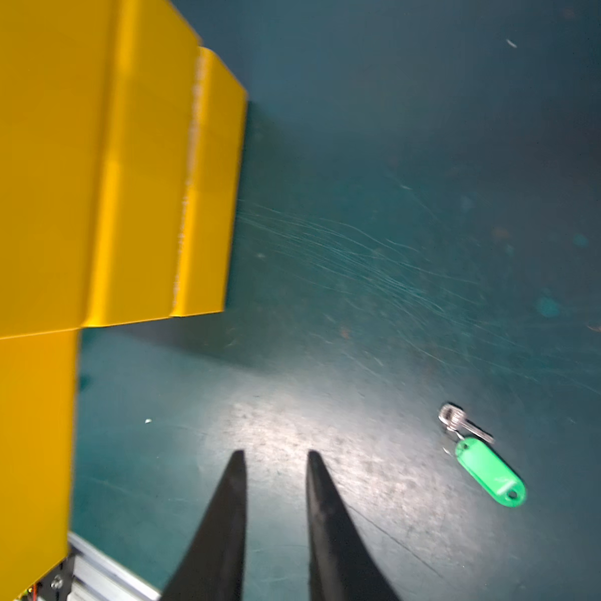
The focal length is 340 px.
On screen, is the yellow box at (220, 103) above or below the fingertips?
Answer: above
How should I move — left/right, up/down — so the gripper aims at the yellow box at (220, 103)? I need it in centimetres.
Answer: 4.2 to the left, then 9.1 up
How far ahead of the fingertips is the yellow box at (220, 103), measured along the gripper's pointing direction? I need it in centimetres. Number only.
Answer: 25.5
